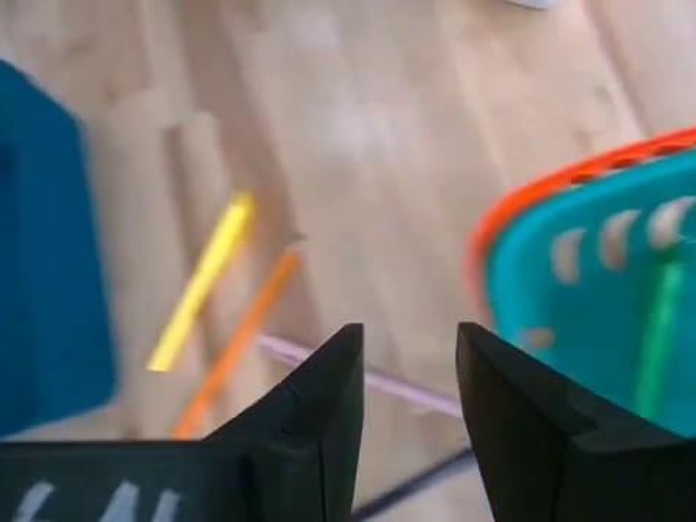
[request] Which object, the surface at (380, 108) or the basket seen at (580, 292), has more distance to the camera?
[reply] The surface at (380, 108), I'd say.
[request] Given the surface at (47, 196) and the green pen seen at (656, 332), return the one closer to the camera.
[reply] The green pen seen at (656, 332) is closer to the camera.
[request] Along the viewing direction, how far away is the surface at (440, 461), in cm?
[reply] Roughly 27.5 centimeters.
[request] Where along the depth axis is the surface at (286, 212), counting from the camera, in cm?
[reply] Roughly 33.0 centimeters.
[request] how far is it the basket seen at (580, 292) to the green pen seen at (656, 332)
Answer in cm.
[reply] 4.4 centimeters or so.
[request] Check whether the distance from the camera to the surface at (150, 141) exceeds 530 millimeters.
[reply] No
